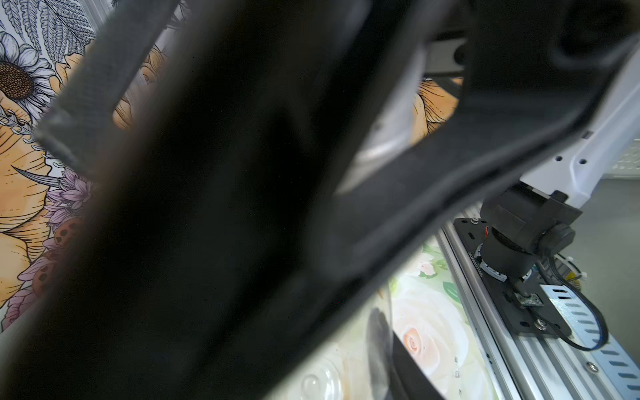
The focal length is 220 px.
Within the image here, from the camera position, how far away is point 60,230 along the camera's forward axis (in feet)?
1.42

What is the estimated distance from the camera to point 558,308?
0.31 m

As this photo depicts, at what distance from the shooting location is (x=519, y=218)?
286 mm

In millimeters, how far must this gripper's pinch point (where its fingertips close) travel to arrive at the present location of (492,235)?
356

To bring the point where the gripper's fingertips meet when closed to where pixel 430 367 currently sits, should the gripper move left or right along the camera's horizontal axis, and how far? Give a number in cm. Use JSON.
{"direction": "right", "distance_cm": 14.3}

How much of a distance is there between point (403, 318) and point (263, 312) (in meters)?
0.35

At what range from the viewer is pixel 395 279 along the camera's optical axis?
367 mm

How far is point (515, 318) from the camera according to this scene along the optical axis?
30.1 centimetres

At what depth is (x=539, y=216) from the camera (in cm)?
27.5

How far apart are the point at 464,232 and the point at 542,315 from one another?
0.15 metres

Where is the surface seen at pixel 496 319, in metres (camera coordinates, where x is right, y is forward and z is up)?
(0.252, 0.309, -0.163)

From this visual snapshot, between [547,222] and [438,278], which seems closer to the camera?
[547,222]

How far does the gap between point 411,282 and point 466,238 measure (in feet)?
0.45

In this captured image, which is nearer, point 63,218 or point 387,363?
point 387,363

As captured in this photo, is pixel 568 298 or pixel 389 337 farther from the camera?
pixel 568 298

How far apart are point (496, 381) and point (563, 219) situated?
0.20 meters

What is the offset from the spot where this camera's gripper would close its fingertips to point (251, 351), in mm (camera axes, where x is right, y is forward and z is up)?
(-11, -57, 25)

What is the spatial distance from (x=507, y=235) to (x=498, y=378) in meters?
0.16

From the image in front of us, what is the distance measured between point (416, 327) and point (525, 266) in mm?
178

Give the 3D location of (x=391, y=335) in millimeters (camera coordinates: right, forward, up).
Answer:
(27, 77, -46)

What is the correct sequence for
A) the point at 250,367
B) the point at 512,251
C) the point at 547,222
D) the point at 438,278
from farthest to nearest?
the point at 438,278 → the point at 512,251 → the point at 547,222 → the point at 250,367

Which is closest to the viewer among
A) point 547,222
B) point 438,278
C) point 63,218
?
point 547,222

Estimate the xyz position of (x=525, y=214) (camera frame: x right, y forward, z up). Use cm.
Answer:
(26.7, 28.2, -2.5)

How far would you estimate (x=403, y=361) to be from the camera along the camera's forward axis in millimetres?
66

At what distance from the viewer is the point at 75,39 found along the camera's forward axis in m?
0.45

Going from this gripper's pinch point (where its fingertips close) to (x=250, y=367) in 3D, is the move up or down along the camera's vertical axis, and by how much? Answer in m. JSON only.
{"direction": "up", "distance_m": 0.023}

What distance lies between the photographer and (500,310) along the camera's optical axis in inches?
12.35
